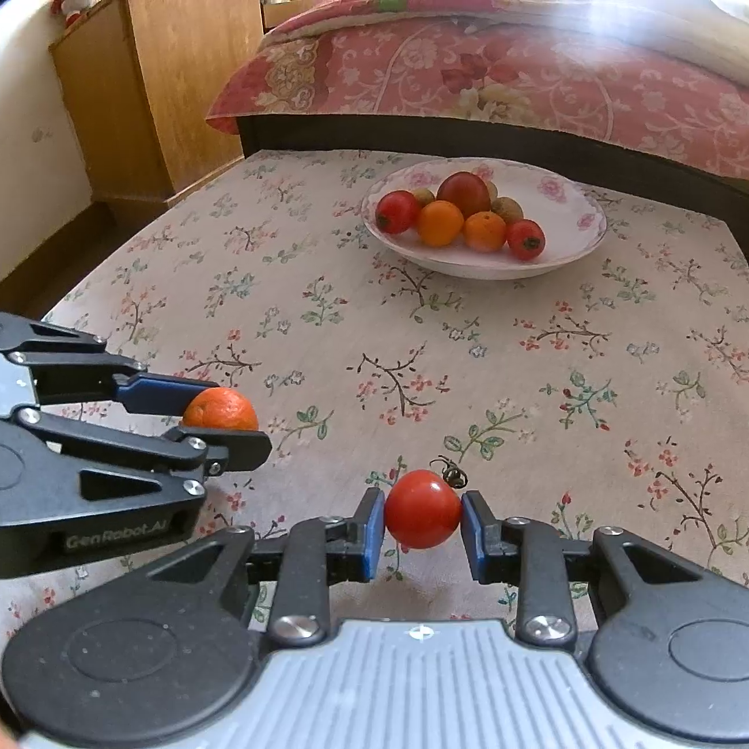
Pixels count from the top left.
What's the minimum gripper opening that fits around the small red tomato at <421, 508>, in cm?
That'd be about 2.4 cm.
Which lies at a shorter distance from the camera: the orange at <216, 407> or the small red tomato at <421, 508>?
The small red tomato is closest.
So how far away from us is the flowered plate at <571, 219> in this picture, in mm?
The depth is 305 mm.
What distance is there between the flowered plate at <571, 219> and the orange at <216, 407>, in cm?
Straight line: 28.8 cm.
